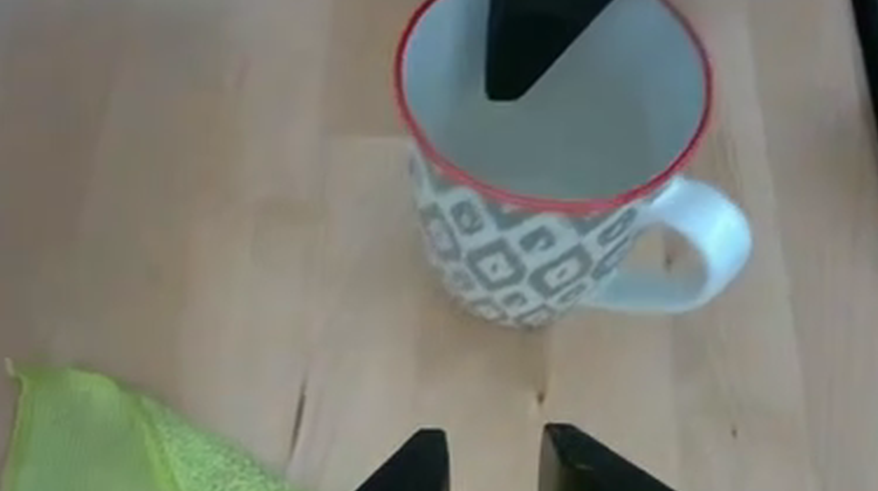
Which side should the gripper move toward to decrease its distance from the mug? Answer: right
Looking at the photo, should the gripper move up or down to decrease its distance from the mug? Answer: up
gripper moves left: farther from the handle? Answer: yep
Would the fingertips undershoot the level of the handle were the gripper moved 5 cm forward along its axis? Answer: yep
Based on this camera view, which vertical direction (up or down) moves the gripper toward the handle? Answer: up
